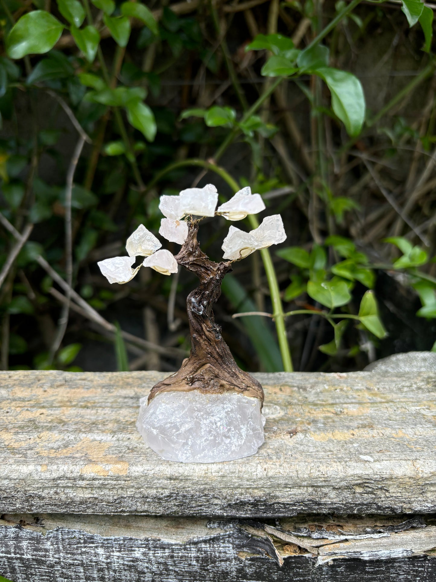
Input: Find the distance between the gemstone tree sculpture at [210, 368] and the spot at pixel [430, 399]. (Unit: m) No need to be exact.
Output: 0.14
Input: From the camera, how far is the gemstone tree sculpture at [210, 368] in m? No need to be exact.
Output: 0.32
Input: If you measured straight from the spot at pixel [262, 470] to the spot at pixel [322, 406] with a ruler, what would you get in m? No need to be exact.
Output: 0.07
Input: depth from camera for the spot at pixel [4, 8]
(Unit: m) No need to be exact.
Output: 0.45
